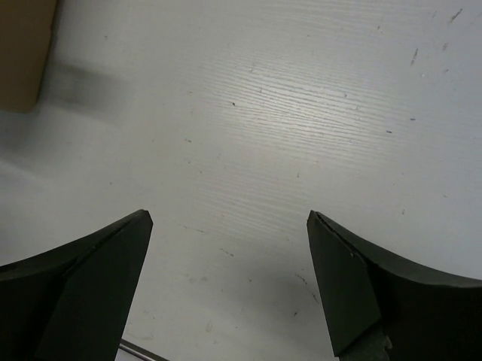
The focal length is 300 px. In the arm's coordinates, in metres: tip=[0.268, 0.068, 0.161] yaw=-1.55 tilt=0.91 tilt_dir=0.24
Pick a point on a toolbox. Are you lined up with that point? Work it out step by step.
Toolbox: at (22, 53)
Spot straight below the gripper: (275, 200)
Gap right in the picture ~ -0.277 m
Gap up in the picture ~ 0.159 m
Picture right, in the arm's axes = (cos(yaw), sin(yaw)) = (cos(-1.55), sin(-1.55)) = (0.021, -1.000)
Picture up, in the arm's axes = (-sin(yaw), cos(yaw)) = (1.000, 0.021)
Move = gap right * picture right + gap up * picture up = -0.277 * (0.021, -1.000) + 0.159 * (1.000, 0.021) = (0.153, 0.280) m
Goal = tip + move = (0.268, 0.068) + (0.153, 0.280) = (0.421, 0.348) m
Distance to move = sqrt(0.153**2 + 0.280**2) = 0.319 m
Lined up (within 0.02 m)? 0.319 >= 0.02, so no
